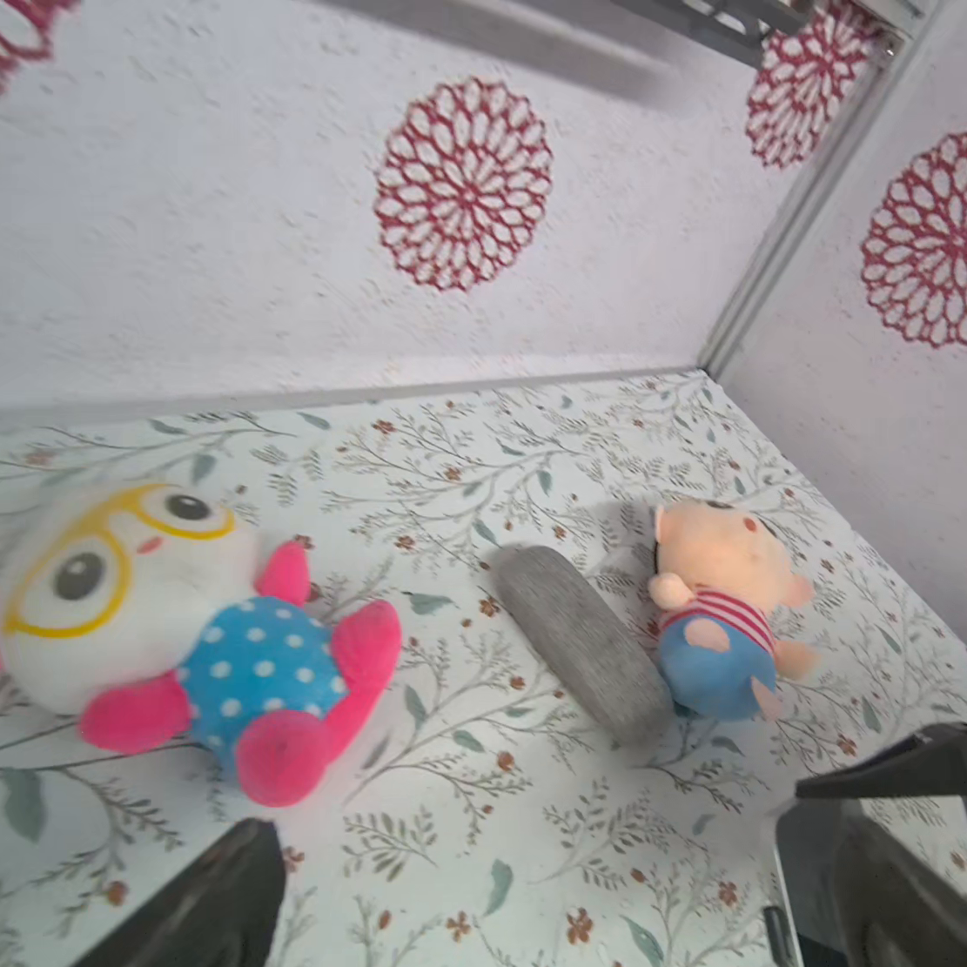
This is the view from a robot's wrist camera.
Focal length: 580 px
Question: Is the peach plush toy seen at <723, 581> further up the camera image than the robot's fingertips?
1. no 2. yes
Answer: 2. yes

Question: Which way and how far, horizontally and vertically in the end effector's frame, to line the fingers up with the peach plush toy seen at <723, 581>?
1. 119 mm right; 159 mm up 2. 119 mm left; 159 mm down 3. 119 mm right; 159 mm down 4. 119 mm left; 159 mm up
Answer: 3. 119 mm right; 159 mm down

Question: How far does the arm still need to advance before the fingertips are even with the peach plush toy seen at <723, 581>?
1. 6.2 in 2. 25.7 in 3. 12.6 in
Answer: 3. 12.6 in

